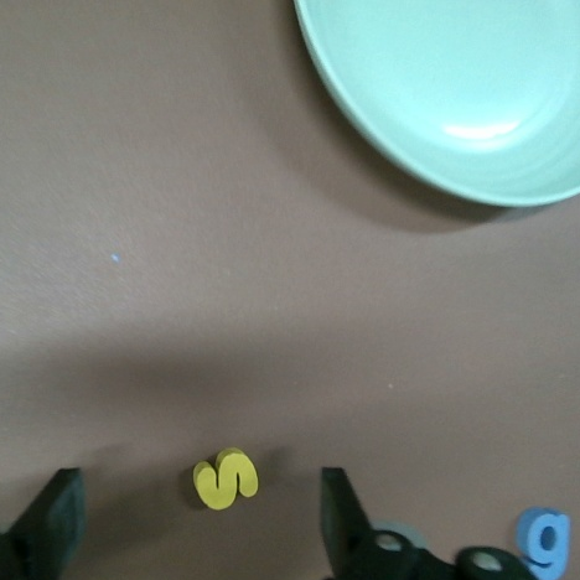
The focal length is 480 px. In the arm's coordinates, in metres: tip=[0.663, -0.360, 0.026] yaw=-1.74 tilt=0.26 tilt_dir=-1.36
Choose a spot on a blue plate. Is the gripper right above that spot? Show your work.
Blue plate: pixel (493, 98)
Going straight down, the gripper lands at: (187, 455)
Offset right in the picture ≈ 0.157 m
Offset up in the picture ≈ 0.164 m
Picture right, in the arm's axes = (cos(yaw), sin(yaw)) = (cos(-1.74), sin(-1.74)) = (-0.168, -0.986)
Picture up, in the arm's axes = (-sin(yaw), cos(yaw)) = (0.986, -0.168)
Move = offset right * picture right + offset up * picture up = 0.157 * (-0.168, -0.986) + 0.164 * (0.986, -0.168) = (0.135, -0.182) m
Goal = tip + move = (0.663, -0.360) + (0.135, -0.182) = (0.798, -0.542) m
Distance to move = sqrt(0.135^2 + (-0.182)^2) = 0.227 m
Lined up (within 0.02 m)? 0.227 >= 0.02, so no
